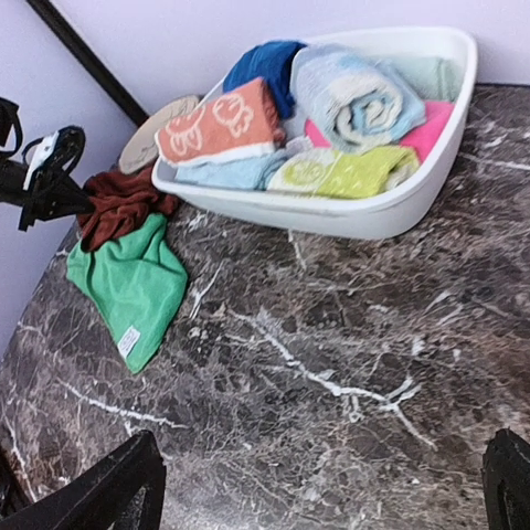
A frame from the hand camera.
Looking at the picture, are the fingertips to the right or to the left of the orange bunny towel at pixel (235, 127)?
right

Pretend the robot grabs the orange bunny towel at pixel (235, 127) and brings it to the small white label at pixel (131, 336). Does the gripper carry it left or right in the frame?
left

The green towel at pixel (135, 281) left of the hand?
Yep.

Image-space vertical direction needed to move the small white label onto the orange bunny towel at pixel (235, 127): up or down?
up

Taking the green towel at pixel (135, 281) as the starting point, is the orange bunny towel at pixel (235, 127) up or down in the frame?
up

